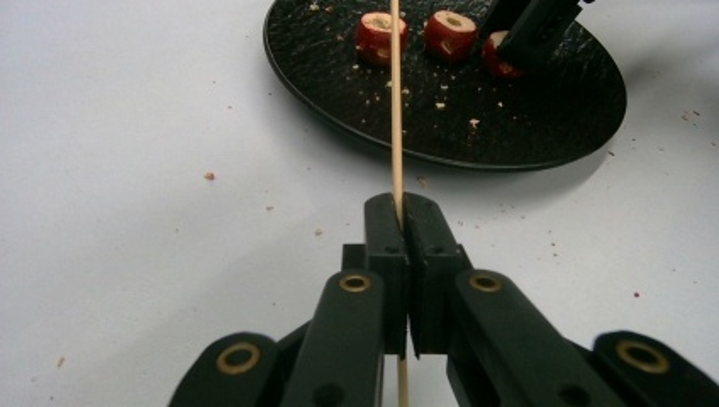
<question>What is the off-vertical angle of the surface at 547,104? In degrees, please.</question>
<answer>Approx. 80°.</answer>
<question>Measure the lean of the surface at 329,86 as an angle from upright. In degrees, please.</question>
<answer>Approx. 72°.</answer>
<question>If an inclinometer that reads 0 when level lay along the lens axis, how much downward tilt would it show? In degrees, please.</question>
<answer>Approx. 53°.</answer>
